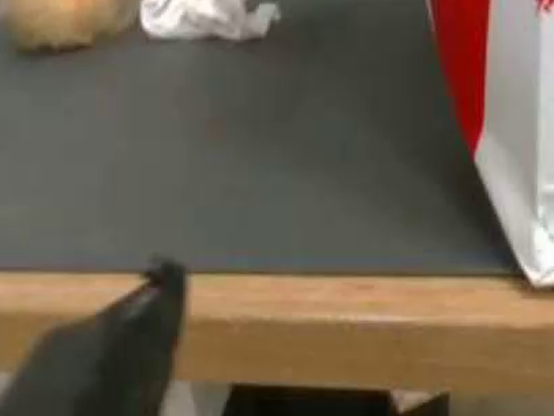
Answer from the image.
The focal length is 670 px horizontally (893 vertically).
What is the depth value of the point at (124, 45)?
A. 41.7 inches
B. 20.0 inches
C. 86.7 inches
B
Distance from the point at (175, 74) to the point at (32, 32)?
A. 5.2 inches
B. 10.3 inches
A
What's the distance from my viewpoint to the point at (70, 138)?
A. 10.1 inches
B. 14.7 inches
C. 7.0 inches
B
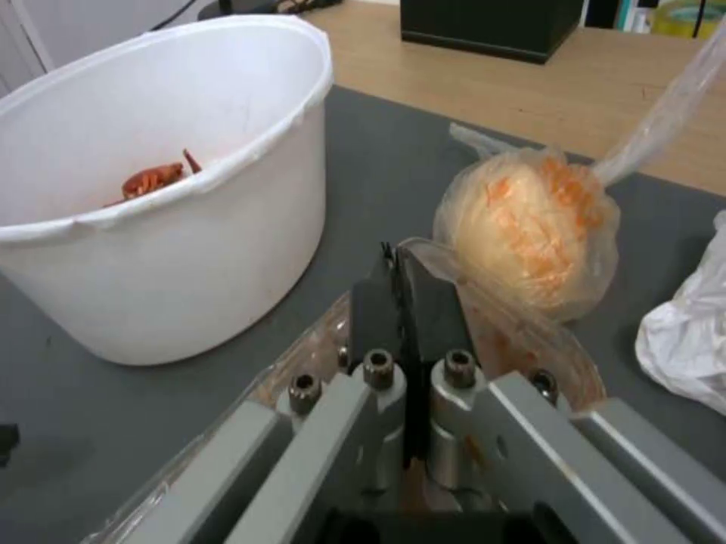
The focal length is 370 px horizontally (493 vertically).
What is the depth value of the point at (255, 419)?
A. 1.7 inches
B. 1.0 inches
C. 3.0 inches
C
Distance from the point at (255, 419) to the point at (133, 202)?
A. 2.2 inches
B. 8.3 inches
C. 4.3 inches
C
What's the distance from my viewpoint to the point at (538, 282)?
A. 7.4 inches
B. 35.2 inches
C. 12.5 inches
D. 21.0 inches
A
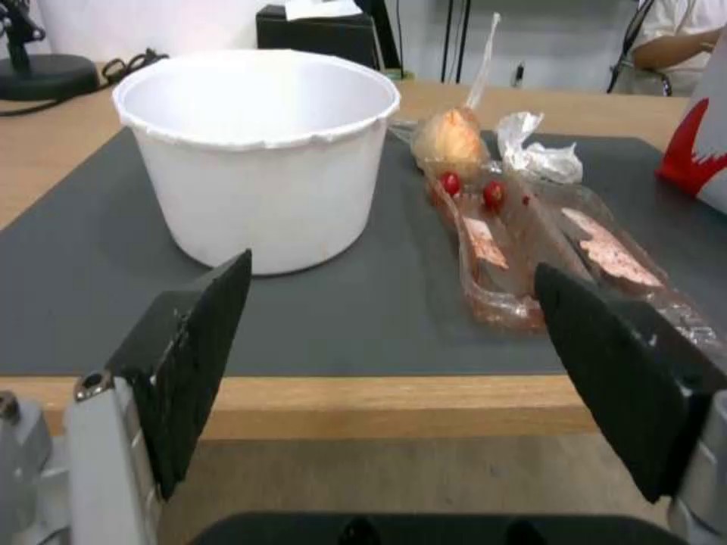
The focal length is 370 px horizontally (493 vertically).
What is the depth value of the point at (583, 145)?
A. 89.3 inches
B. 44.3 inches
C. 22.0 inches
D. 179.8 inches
C
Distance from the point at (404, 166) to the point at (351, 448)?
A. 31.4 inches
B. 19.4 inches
A
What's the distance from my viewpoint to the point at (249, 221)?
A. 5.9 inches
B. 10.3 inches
B
